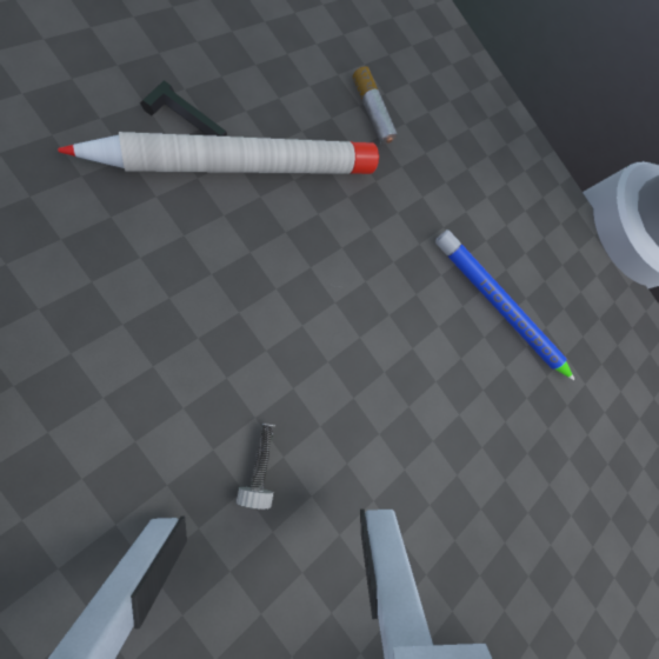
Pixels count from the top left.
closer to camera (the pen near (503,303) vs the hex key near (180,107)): The hex key.
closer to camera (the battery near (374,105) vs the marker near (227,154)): The marker.
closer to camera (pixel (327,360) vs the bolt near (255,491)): The bolt near (255,491).
